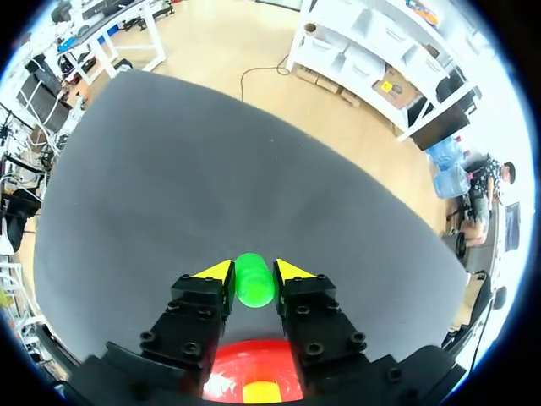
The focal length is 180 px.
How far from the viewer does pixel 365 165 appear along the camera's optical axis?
1058 millimetres

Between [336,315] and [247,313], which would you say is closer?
[336,315]

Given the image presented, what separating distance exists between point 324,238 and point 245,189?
0.107 m

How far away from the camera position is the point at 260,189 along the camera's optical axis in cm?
19.8

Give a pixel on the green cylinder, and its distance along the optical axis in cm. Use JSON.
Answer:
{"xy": [253, 282], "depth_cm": 9.8}

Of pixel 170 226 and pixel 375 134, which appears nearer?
pixel 170 226

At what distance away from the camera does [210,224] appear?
0.187 metres

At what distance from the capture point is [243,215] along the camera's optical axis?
19.2 centimetres

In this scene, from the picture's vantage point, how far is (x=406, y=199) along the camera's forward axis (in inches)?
41.59

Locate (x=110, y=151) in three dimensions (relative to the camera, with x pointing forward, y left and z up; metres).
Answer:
(0.188, 0.221, 0.068)

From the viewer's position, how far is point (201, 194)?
0.191 meters

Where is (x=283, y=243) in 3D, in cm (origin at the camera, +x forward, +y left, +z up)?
(19.0, -2.5, -5.0)

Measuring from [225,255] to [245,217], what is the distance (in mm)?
46

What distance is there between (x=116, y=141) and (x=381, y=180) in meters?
1.378

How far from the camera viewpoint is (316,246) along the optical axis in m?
0.192

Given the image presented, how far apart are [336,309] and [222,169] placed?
175mm

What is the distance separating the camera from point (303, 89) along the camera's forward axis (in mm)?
1116

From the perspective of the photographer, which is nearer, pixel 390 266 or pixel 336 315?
pixel 336 315
